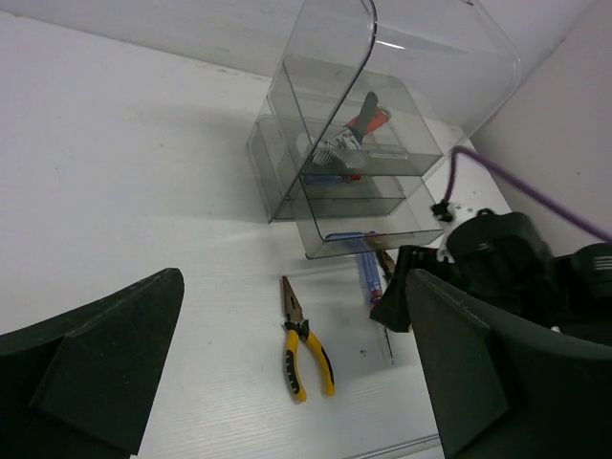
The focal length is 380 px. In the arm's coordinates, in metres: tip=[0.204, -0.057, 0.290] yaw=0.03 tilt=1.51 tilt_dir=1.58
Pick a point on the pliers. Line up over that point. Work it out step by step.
Pliers: pixel (296, 325)
Where the gripper would land: (182, 411)
Offset right in the picture ≈ 0.119 m
Offset up in the picture ≈ 0.108 m
Picture right, in the arm's axes = (cos(yaw), sin(yaw)) = (cos(0.03), sin(0.03)) = (1.000, 0.030)
Picture up, in the arm's axes = (-sin(yaw), cos(yaw)) = (-0.030, 1.000)
Move = offset right × picture right + offset up × picture up = 0.119 × (1.000, 0.030) + 0.108 × (-0.030, 1.000) = (0.116, 0.112) m
Target = tip + move = (0.204, -0.057) + (0.116, 0.112) = (0.320, 0.055) m
Length of the move = √(0.116² + 0.112²) = 0.161 m
Already lined up (within 0.02 m)? 0.161 ≥ 0.02, so no
